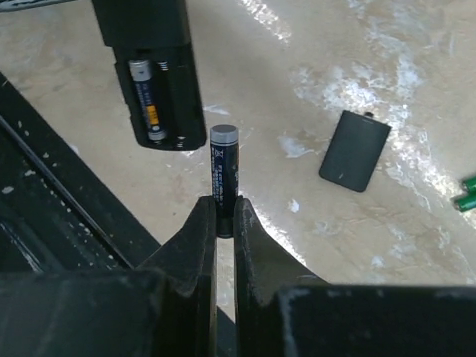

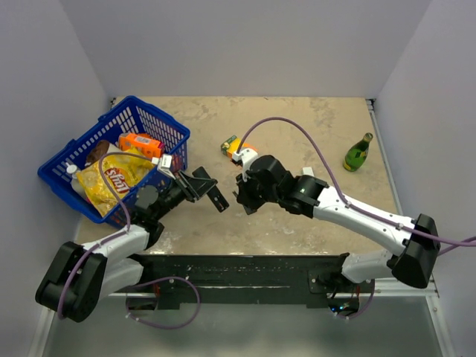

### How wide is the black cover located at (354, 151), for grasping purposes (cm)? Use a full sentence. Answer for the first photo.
The physical width of the black cover located at (354, 151) comes out to 3.8 cm.

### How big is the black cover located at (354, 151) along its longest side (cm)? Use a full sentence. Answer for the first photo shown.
At full length, the black cover located at (354, 151) measures close to 6.0 cm.

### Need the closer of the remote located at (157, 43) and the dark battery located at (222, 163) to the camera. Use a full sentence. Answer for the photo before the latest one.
Between the dark battery located at (222, 163) and the remote located at (157, 43), the nearer to the camera turns out to be the dark battery.

